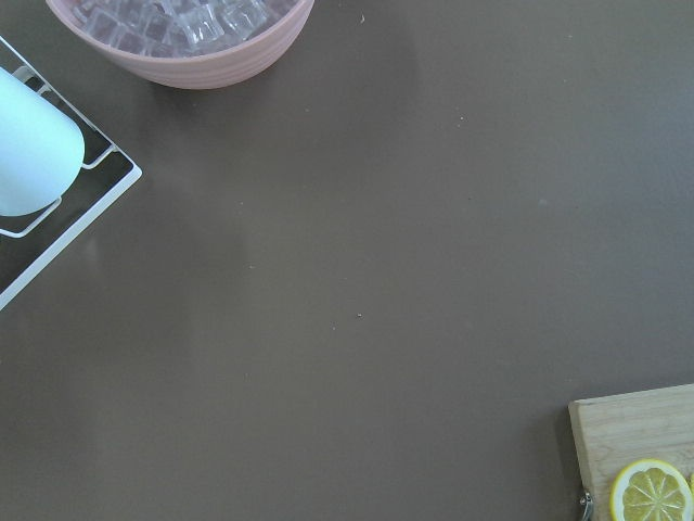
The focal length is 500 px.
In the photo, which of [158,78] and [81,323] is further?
[81,323]

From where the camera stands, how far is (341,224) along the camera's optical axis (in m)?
0.399

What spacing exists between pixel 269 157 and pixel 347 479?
0.828ft

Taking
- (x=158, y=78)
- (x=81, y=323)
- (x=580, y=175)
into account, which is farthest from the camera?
(x=580, y=175)

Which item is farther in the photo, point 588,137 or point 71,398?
point 588,137

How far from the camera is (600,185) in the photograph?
41.3 cm

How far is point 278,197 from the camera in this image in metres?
0.401

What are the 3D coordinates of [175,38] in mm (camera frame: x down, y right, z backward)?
(-157, -120, -351)

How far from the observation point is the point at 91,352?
14.69 inches

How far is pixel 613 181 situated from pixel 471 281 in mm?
148

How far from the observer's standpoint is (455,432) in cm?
37.1

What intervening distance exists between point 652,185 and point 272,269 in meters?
0.318

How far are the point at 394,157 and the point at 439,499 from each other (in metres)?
0.262

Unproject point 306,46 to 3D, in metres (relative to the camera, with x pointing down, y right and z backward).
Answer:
(-0.184, -0.035, -0.428)

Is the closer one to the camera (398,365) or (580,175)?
(398,365)

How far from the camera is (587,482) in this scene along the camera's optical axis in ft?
1.173

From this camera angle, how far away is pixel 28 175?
288mm

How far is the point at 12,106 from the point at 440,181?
29.2 cm

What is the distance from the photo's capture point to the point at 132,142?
0.406 m

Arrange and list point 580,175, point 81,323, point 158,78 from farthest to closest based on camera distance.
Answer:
point 580,175
point 81,323
point 158,78

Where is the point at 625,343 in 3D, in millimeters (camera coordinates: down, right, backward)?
(62, 214, -389)

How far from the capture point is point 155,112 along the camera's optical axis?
0.412 metres

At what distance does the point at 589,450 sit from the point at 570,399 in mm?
38
